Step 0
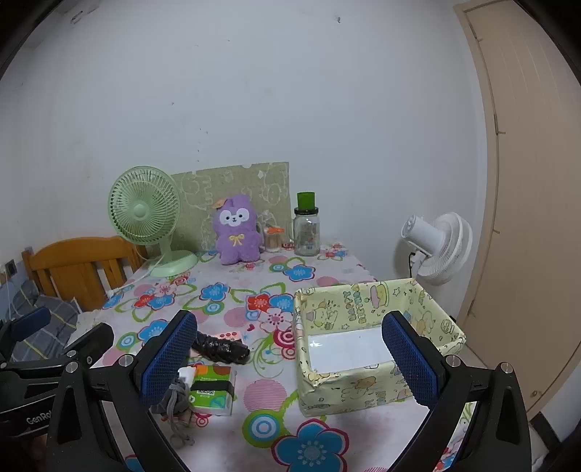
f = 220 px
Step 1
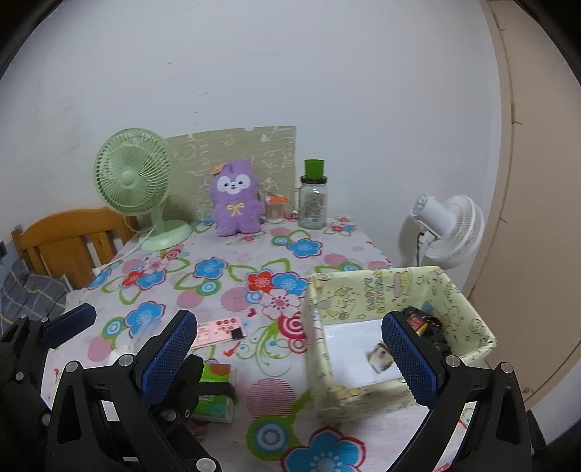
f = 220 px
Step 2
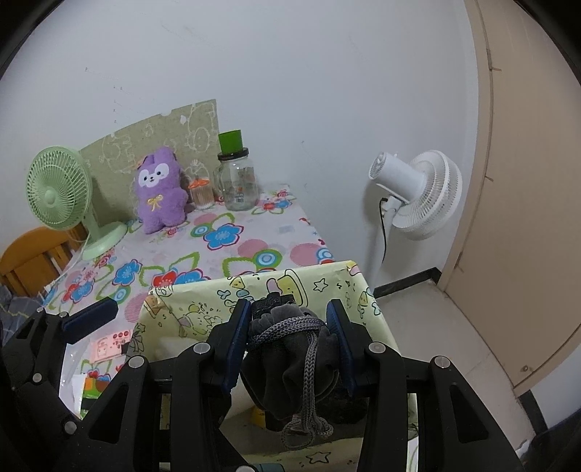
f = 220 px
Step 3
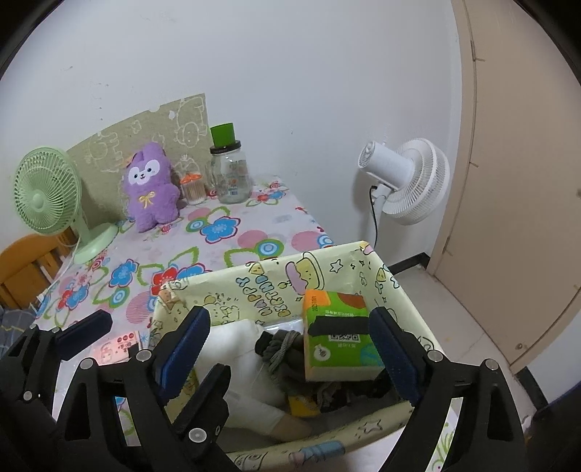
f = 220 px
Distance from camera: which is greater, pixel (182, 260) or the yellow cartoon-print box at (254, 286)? Probably pixel (182, 260).
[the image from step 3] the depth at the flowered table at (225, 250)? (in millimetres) It's 371 mm away.
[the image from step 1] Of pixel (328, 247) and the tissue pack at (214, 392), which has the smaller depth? The tissue pack at (214, 392), it seems.
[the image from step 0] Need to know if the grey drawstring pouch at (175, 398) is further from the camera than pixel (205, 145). No.
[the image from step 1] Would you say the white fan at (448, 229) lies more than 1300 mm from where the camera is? No.
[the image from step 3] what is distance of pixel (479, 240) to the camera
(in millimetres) Its depth is about 781 mm.
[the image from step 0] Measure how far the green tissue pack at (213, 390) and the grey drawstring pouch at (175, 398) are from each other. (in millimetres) Roughly 53 mm in a straight line.
